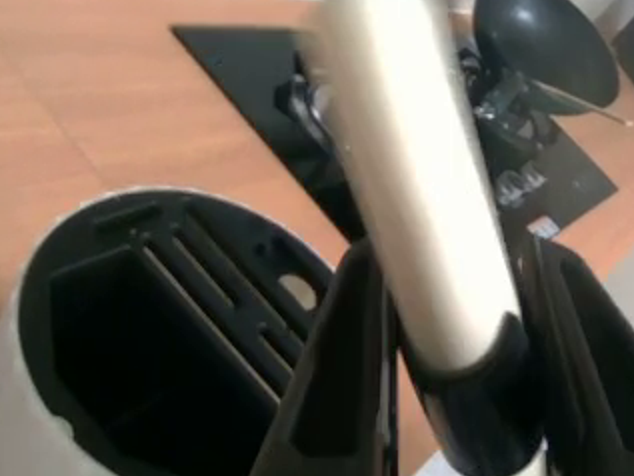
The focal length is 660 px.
Relative to the camera, the surface at (283, 325) sits at a depth of 263 mm.
From the viewpoint of this photo, the surface at (109, 245) is 251 mm away.
Measured in 3D, the distance from the surface at (109, 245) to the surface at (283, 285) is 71 mm.
The depth of the surface at (105, 59) exceeds that of the surface at (177, 245) by 404 mm.
In the comparison between the surface at (283, 285) and the surface at (11, 3), the closer to the camera is the surface at (283, 285).
From the lens, the surface at (313, 109) is about 761 mm away.
The straight-line distance between the surface at (11, 3) and the surface at (283, 325) is 523 mm.
